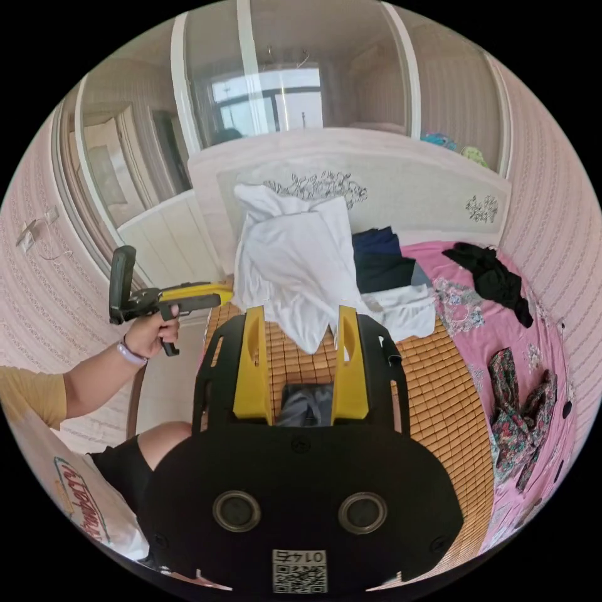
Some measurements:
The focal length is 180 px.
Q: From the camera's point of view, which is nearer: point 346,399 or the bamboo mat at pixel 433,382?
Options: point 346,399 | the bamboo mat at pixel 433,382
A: point 346,399
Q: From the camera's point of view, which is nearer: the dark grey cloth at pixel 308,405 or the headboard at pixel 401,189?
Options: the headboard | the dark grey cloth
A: the dark grey cloth
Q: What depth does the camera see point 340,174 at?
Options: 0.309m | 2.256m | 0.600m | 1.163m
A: 0.600m
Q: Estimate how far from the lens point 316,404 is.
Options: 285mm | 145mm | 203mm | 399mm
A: 399mm
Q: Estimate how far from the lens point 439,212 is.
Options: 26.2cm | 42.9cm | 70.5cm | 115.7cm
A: 70.5cm
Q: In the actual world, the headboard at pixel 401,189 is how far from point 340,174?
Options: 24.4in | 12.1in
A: 12.1in
